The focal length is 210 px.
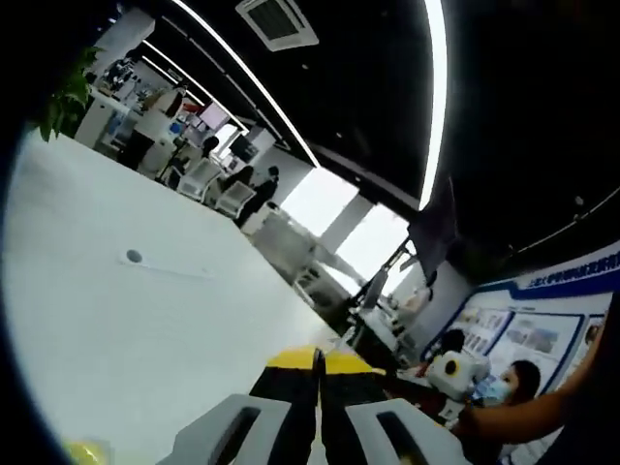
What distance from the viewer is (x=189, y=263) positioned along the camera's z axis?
17.98 inches

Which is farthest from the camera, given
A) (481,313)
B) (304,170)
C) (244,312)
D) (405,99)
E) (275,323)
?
(304,170)

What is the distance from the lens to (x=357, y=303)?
1.03 meters

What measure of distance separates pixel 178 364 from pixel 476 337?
3.23 metres

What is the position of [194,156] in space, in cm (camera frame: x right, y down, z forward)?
(-153.9, -117.8, 195.1)

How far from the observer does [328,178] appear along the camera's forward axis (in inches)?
215.26

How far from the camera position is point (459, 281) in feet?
12.69

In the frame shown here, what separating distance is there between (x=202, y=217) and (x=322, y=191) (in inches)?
193.48

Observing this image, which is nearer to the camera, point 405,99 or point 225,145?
point 405,99

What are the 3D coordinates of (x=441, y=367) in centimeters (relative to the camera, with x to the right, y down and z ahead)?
(18.2, 17.2, 23.5)

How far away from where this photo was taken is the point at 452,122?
1548 mm

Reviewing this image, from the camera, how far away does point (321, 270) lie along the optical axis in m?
2.33

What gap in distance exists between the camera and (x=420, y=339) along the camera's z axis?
3727mm

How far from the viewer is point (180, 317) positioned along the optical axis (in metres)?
0.30

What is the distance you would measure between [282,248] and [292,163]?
4930 mm

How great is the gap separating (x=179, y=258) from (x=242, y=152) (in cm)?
337.5

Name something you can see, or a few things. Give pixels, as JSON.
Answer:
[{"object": "small yellow block", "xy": [85, 452]}, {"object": "white table", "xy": [126, 320]}]

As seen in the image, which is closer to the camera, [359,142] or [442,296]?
[359,142]
